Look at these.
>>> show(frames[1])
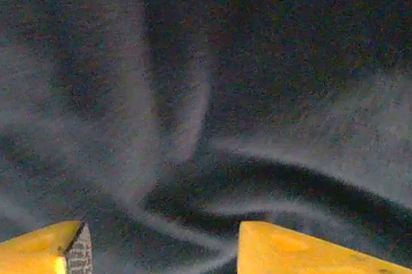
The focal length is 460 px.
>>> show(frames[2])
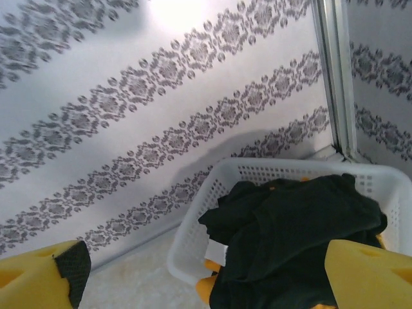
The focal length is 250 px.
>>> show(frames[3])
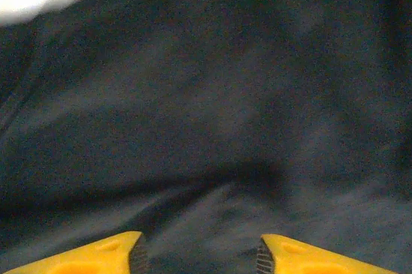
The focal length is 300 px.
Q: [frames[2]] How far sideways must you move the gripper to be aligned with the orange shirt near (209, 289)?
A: 0.005 metres right.
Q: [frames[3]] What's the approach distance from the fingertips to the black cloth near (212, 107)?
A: About 0.086 metres.
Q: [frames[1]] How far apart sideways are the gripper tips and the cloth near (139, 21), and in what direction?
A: 0.006 metres left.
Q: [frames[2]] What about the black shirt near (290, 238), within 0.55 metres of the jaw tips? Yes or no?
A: Yes.
